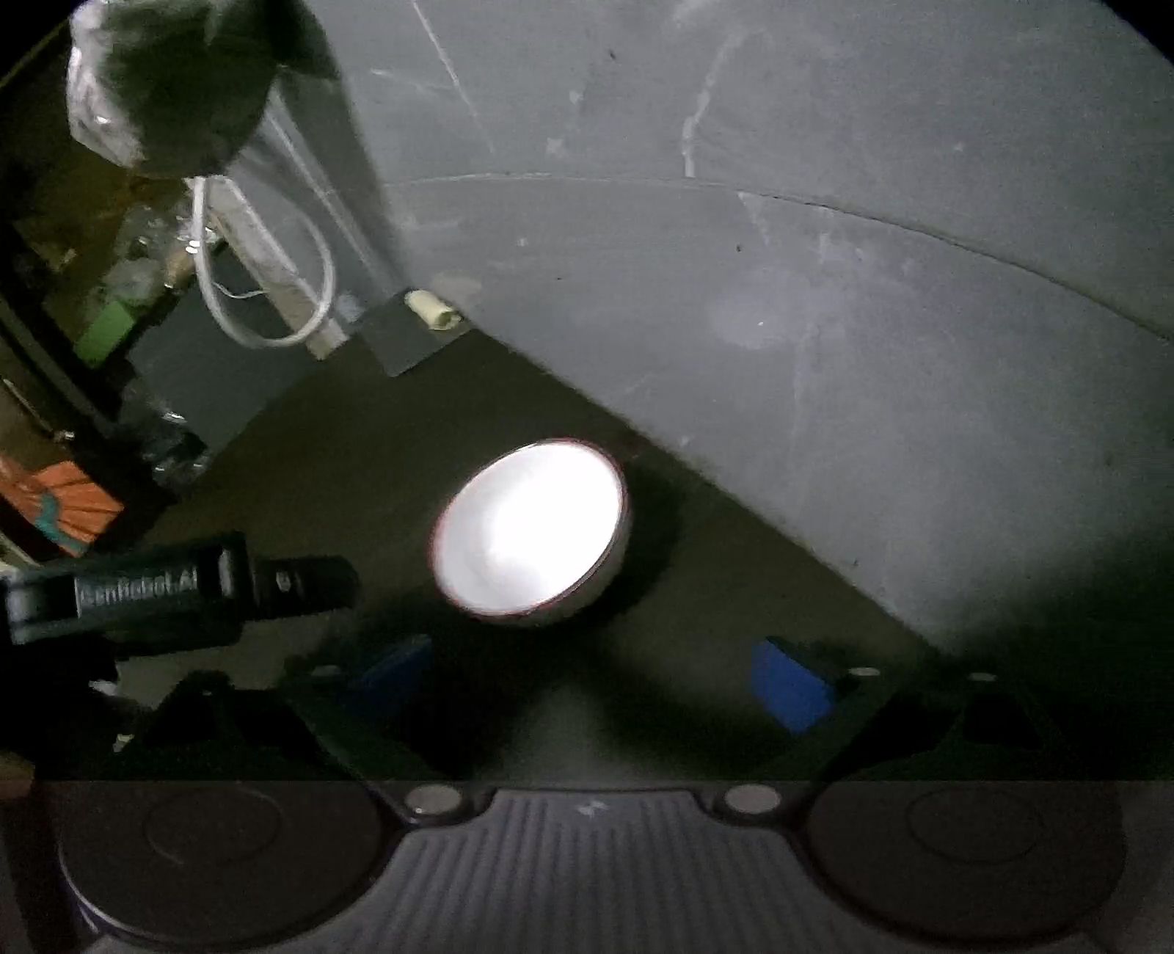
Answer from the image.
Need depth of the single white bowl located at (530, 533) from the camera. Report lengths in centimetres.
It's roughly 22.2 centimetres from the lens.

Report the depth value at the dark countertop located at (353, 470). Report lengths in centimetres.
Estimated at 35.8 centimetres.

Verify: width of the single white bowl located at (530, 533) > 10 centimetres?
no

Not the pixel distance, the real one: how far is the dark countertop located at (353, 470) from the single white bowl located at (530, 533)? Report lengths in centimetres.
Close to 20.2 centimetres.

